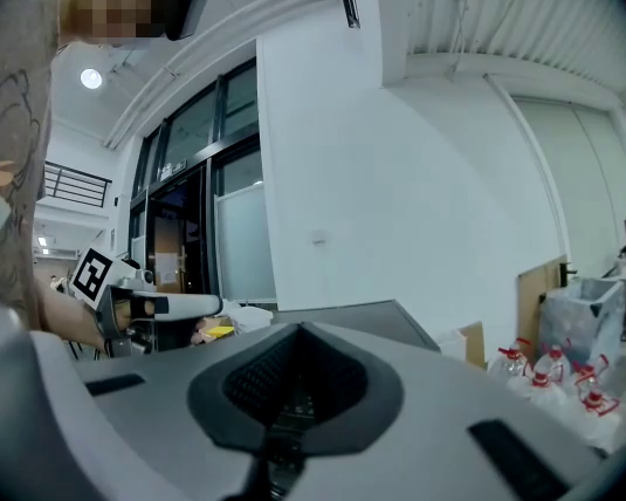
Estimate the true distance between the point at column 206, row 108 and the point at column 266, row 141. Answer: 223 centimetres.
Given 250 centimetres, is the point at column 321, row 268 nearer the camera than that? Return a boolean. Answer: True
How far is the point at column 219, row 208 from me, looking through this camera? Answer: 192 centimetres.
If I'm looking through this camera, how far away is the point at column 206, row 108? Answer: 218 centimetres.
Along the viewing direction, how far away is the point at column 140, row 244? Answer: 244 centimetres.
What's the depth to the point at column 304, row 278? Answer: 123 centimetres.
What is the distance between the point at column 321, row 268 and the point at column 219, row 208, measured point to point? Answer: 152 centimetres.
Guess how far the point at column 317, row 292 is from the lens. Answer: 120 centimetres.
